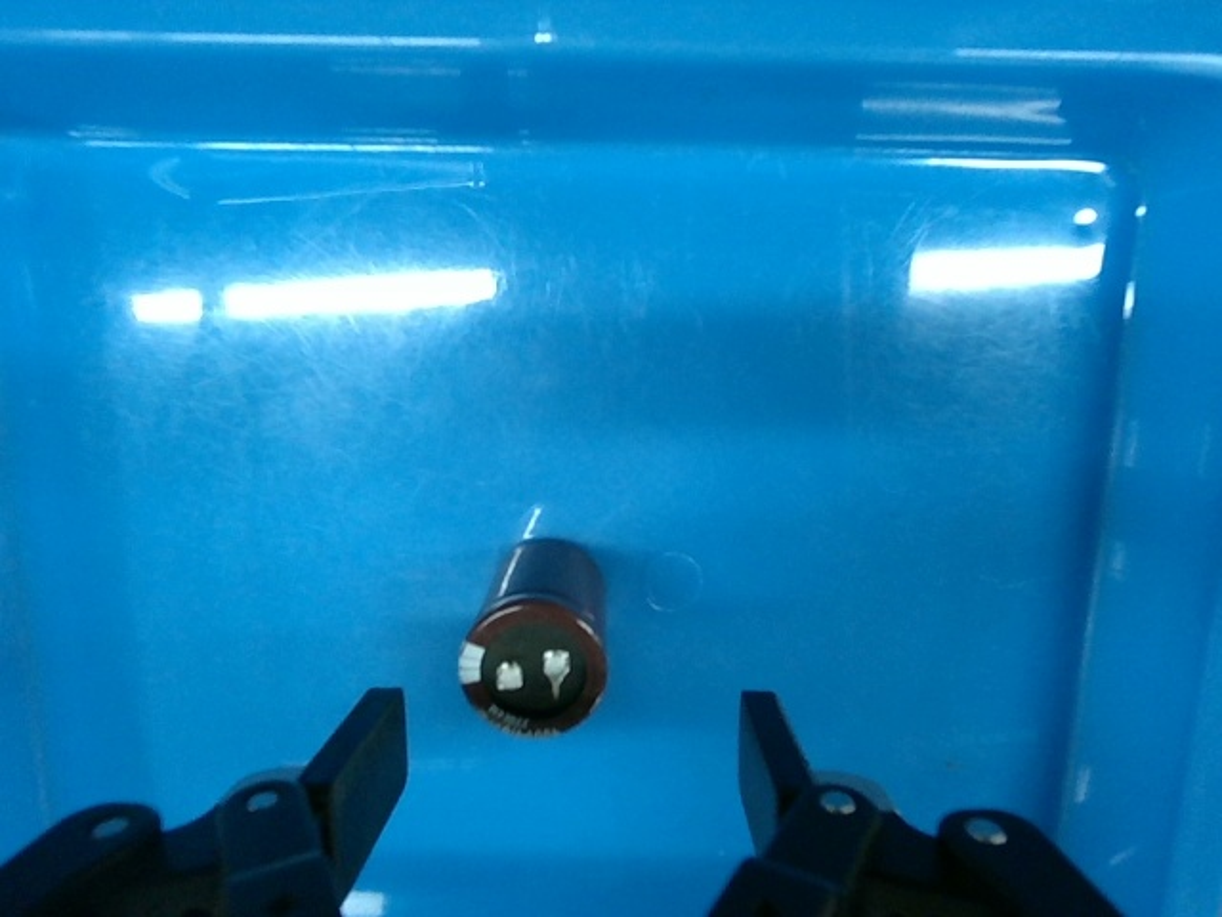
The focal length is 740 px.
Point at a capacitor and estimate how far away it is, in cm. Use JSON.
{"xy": [537, 640], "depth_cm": 14.2}
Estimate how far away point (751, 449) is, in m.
0.189
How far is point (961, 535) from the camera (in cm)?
19.4
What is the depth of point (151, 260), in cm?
17.7
